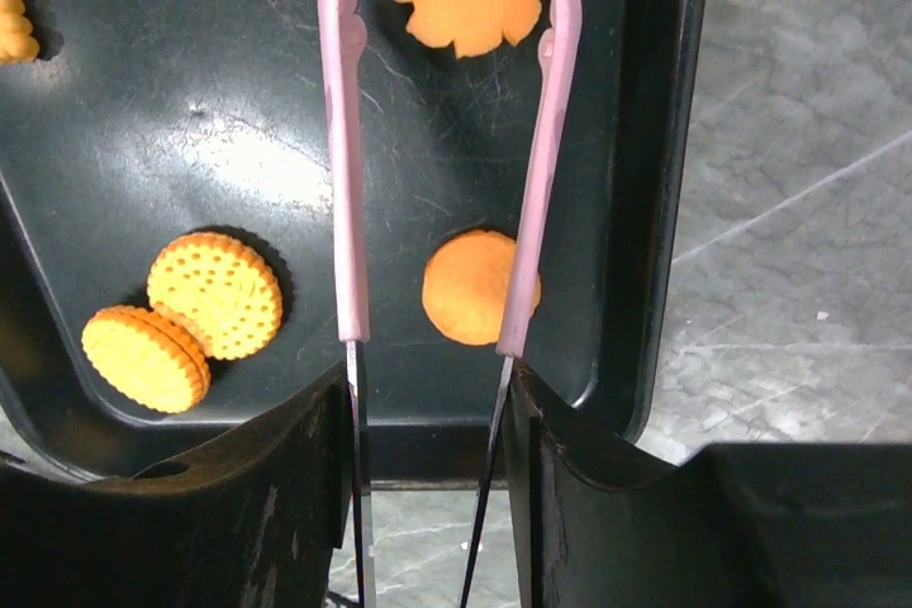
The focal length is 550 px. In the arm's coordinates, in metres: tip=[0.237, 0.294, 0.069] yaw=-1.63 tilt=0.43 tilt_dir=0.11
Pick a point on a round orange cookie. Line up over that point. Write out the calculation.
Round orange cookie: at (466, 275)
Where the gripper would land: (451, 293)
Error right in the image ≈ 0.006 m
Error up in the image ≈ 0.007 m
Image right, in the arm's axes = (cos(yaw), sin(yaw)) = (cos(-1.63), sin(-1.63)) = (-0.059, -0.998)
Image up, in the arm's axes = (-sin(yaw), cos(yaw)) = (0.998, -0.059)
Move = error right × image right + error up × image up = 0.006 × (-0.059, -0.998) + 0.007 × (0.998, -0.059) = (0.007, -0.006) m
New position = tip + move = (0.237, 0.294) + (0.007, -0.006) = (0.244, 0.288) m
Length of the move = √(0.007² + (-0.006)²) = 0.009 m
Lined up already (within 0.02 m)? 0.009 < 0.02, so yes
